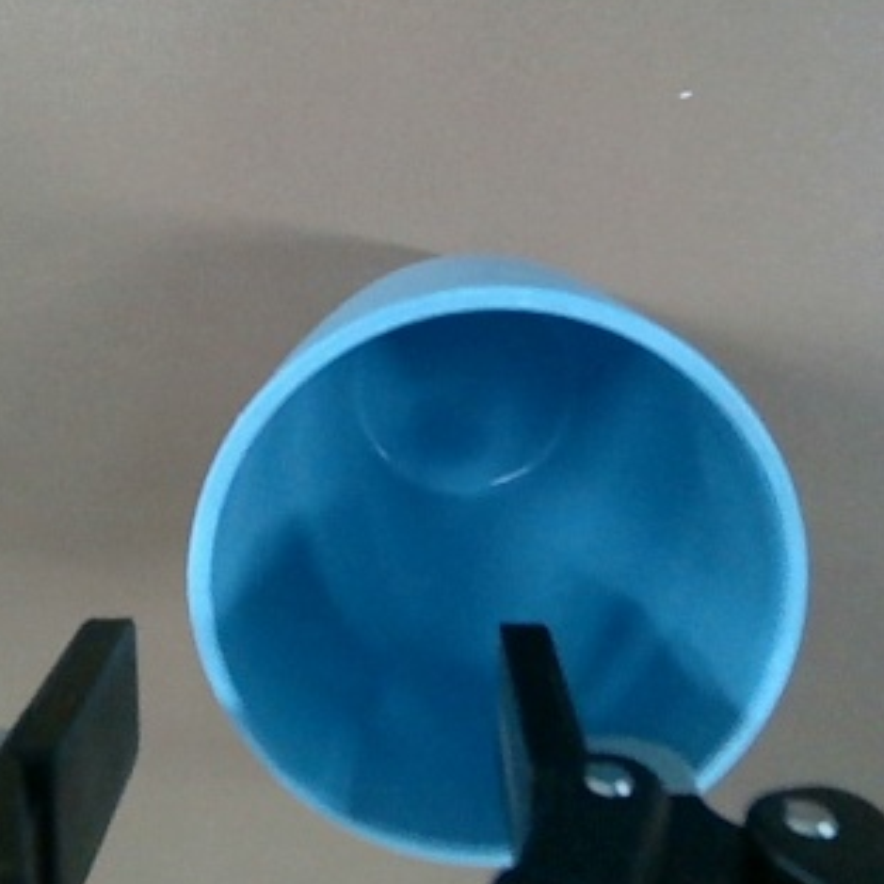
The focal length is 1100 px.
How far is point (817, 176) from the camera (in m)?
0.233
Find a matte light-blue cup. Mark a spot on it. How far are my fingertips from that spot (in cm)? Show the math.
Where the fingertips would meet: pixel (322, 682), depth ≈ 16.4 cm
Matte light-blue cup: pixel (490, 447), depth ≈ 24.5 cm
Forward = object depth − fingertip depth = 24.5 − 16.4 = 8.1 cm
Right of the fingertips ≈ 3.2 cm
Down from the fingertips ≈ -2.3 cm
Total distance = √(forward² + right² + down²) = √(8.1² + 3.2² + (-2.3)²) = 9.0 cm
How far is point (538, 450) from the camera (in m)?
0.244
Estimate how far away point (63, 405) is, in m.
0.246
